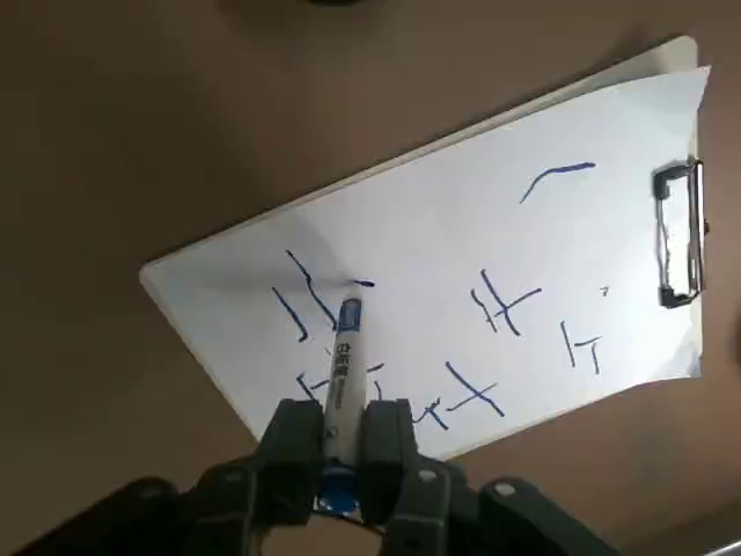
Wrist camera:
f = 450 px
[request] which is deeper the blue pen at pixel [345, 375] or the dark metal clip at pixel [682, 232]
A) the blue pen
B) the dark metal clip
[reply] B
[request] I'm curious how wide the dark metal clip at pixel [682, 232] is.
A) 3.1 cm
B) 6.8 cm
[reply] A
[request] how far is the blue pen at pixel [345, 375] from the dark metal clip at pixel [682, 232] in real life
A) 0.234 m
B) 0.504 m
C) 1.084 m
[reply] A
